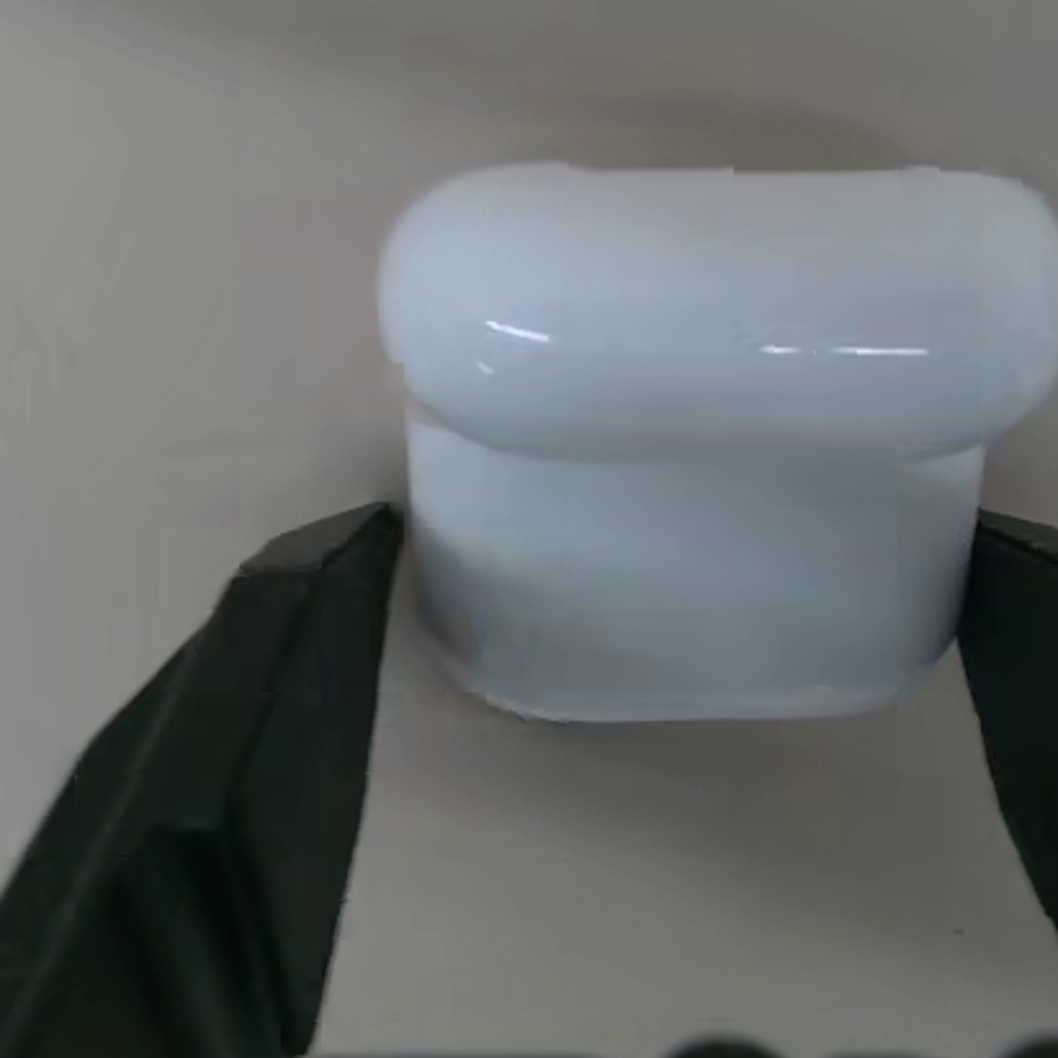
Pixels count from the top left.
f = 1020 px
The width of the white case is 1.8 in.
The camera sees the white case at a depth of 3.0 in.
